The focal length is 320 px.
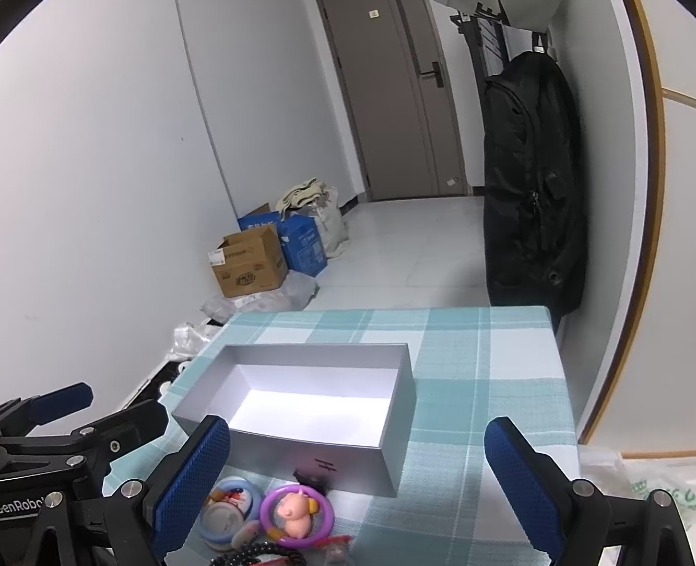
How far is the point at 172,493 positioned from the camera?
0.188 ft

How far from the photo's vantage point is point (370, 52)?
6.649 ft

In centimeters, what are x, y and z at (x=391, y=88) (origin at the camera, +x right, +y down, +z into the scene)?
(31.5, -150.9, 213.9)

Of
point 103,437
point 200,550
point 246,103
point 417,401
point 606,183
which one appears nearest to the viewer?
point 103,437

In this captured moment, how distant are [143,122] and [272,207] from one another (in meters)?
0.875

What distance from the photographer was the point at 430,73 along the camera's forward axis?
6.419 feet

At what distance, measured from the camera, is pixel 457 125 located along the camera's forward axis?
2100mm

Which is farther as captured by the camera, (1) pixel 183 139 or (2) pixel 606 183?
(1) pixel 183 139

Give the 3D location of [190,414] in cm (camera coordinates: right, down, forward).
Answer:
(-14.0, 11.0, 24.0)

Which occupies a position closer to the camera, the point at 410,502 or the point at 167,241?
the point at 410,502

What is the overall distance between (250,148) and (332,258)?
2.473ft

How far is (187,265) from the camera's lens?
3.960 feet

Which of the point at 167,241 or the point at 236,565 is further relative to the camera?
the point at 167,241

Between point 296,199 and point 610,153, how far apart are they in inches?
55.54

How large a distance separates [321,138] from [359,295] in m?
1.417

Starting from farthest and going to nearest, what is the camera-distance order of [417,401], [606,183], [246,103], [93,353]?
[246,103] > [93,353] > [606,183] > [417,401]

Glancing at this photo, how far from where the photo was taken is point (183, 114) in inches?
44.17

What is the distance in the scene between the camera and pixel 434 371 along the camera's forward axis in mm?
288

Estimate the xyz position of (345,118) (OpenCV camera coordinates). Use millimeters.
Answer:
(-30, -1330, 2362)

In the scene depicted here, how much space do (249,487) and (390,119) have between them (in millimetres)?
2559

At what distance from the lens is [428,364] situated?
0.298 metres

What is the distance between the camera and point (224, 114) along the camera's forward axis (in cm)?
134.5

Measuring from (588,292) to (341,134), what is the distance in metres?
2.420
